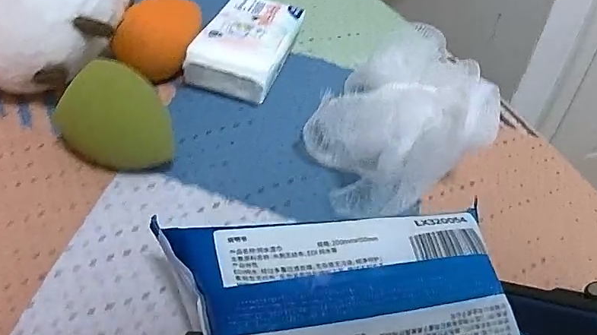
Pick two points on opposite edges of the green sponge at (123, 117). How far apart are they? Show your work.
Actual size ~ 4.0 cm
Opposite edges: (93, 164), (147, 81)
Apparent size = sqrt((147 - 93)**2 + (164 - 81)**2) = 99 px
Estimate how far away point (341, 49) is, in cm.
32.0
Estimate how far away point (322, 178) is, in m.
0.241
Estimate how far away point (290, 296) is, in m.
0.157
